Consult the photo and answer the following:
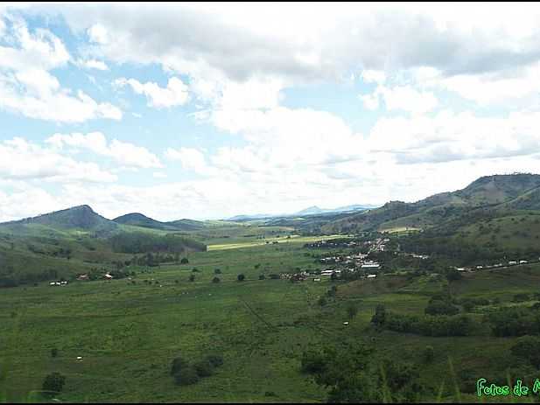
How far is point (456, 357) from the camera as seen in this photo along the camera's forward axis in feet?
248

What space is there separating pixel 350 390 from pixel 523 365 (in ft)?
129

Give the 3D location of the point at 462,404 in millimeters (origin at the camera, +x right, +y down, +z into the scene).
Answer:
(4755, 4997, 11644)

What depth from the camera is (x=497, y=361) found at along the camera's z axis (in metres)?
69.4

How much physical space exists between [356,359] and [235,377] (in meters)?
24.9

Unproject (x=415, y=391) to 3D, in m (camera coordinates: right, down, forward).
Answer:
(14.90, 19.41, 48.32)

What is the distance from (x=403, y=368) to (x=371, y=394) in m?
25.4

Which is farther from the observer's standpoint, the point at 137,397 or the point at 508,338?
the point at 508,338

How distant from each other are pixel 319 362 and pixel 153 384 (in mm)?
24739

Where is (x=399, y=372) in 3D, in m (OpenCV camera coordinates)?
(15.45, 20.28, 56.20)

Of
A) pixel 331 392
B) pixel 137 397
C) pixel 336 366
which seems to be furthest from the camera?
pixel 137 397

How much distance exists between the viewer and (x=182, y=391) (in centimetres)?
6500

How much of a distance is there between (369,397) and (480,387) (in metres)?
24.1

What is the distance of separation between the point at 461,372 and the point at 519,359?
8205 mm

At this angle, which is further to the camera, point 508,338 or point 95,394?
point 508,338

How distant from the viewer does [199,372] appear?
73.9 meters

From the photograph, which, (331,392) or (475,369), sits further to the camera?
(475,369)

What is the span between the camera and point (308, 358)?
73.6 metres

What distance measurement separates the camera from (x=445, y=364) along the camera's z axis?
73292 millimetres

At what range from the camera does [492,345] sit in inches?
2995

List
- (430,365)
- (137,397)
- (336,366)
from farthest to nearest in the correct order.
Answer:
1. (430,365)
2. (137,397)
3. (336,366)

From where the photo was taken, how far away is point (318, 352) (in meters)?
79.5

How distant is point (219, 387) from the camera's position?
66177 mm
